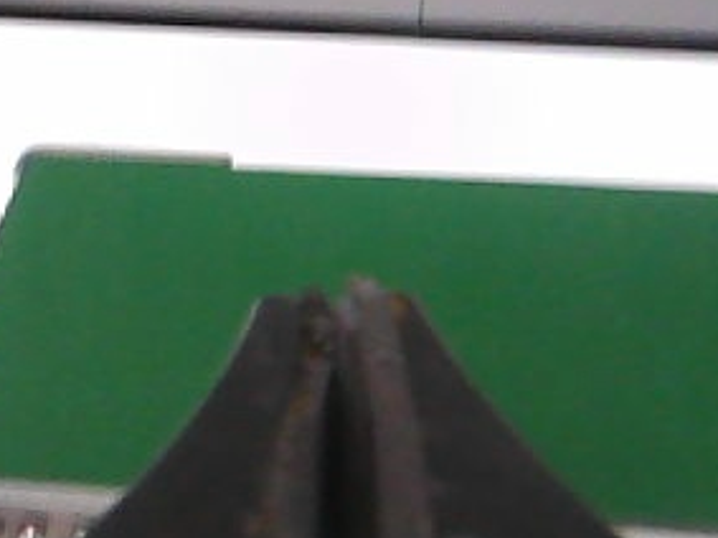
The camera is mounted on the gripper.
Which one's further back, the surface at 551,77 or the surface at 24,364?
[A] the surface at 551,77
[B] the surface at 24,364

[A] the surface at 551,77

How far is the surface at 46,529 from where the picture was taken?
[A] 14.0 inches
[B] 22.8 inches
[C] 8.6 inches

[A] 14.0 inches

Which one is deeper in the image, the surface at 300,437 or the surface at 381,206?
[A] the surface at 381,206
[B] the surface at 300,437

[A] the surface at 381,206

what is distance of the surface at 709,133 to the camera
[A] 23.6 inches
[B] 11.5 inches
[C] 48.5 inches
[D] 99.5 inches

[A] 23.6 inches

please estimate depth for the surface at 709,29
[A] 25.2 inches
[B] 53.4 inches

[A] 25.2 inches

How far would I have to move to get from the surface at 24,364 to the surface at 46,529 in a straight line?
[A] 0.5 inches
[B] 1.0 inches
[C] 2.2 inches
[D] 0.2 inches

[C] 2.2 inches

